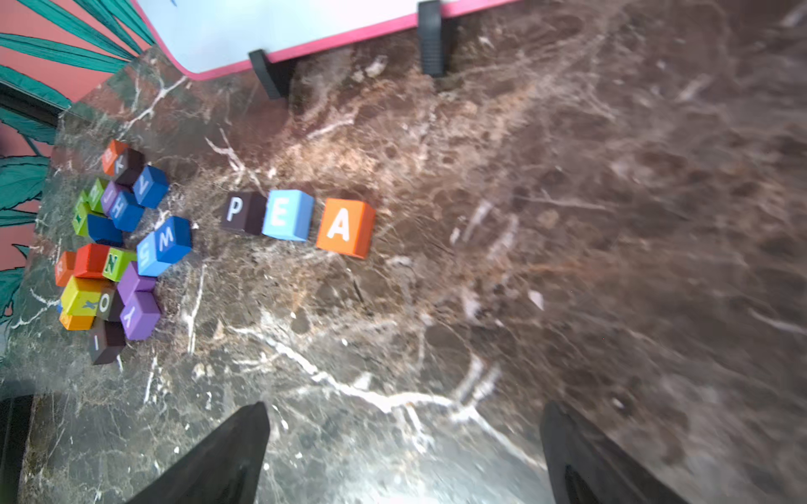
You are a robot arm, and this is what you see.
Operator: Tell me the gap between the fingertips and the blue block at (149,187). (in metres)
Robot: 0.339 meters.
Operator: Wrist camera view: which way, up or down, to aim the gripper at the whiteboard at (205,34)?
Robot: Up.
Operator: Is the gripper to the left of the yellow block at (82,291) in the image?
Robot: No.
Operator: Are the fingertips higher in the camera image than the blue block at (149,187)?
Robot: No.
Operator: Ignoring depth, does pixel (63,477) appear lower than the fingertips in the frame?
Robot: Yes.
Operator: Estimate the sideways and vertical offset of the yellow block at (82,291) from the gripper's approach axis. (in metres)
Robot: Left by 0.327 meters and down by 0.069 meters.
